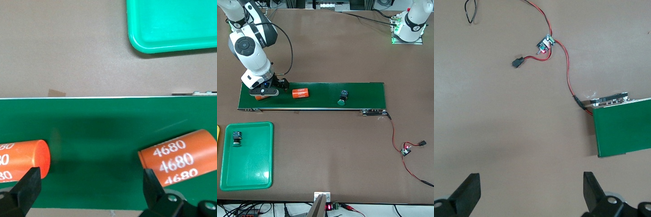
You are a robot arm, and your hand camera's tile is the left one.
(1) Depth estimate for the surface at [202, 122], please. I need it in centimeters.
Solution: It's roughly 21.4 cm from the lens.
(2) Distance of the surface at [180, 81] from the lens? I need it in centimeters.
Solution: About 27.9 cm.
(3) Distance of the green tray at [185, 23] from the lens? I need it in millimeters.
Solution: I'd estimate 269 mm.
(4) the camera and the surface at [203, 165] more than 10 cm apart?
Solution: yes
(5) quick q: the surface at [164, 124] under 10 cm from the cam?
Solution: no
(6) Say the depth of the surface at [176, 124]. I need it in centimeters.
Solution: Around 21.6 cm.
